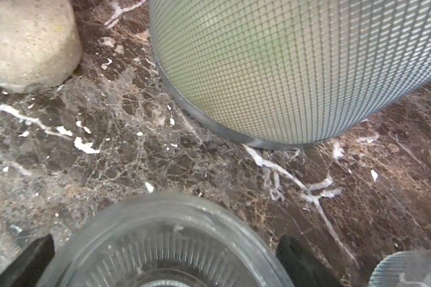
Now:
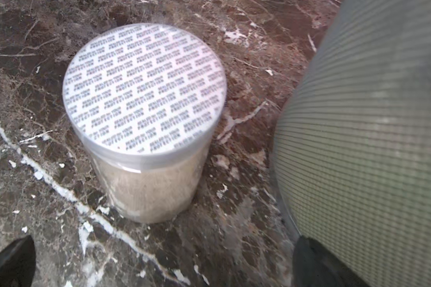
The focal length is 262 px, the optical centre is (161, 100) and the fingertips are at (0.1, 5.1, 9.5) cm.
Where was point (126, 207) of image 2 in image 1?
[4, 78]
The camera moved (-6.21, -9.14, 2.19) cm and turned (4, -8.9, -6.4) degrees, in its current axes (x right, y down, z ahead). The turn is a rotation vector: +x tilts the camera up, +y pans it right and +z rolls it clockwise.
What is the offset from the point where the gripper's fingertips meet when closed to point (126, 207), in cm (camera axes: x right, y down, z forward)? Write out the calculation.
In image 1: (4, 78)
Lens distortion: small
With the camera's turn undone = (4, 78) rotated by (-4, 8.9, 6.4) degrees = (58, 83)
Parallax in y = 83 - 207 = -124 px
Pixels from centre = 83 - 100 = -17 px
Depth = (focal length × move down - pixels from centre × move ahead) / parallax = (262 × (-9.14) - (-17) × 2.19) / (-124) = (-2394.68 - (-37.23)) / (-124) = -2357.45 / (-124) = 19.0 cm
Right of the camera ≈ -2.6 cm
Down from the camera ≈ 7.2 cm
From the fingertips = (right, down, depth) - fingertips = (-2.6, 7.2, 19.0) - (0.1, 5.1, 9.5) = (-2.7, 2.1, 9.5) cm
If I closed now, would that point be between the fingertips? no
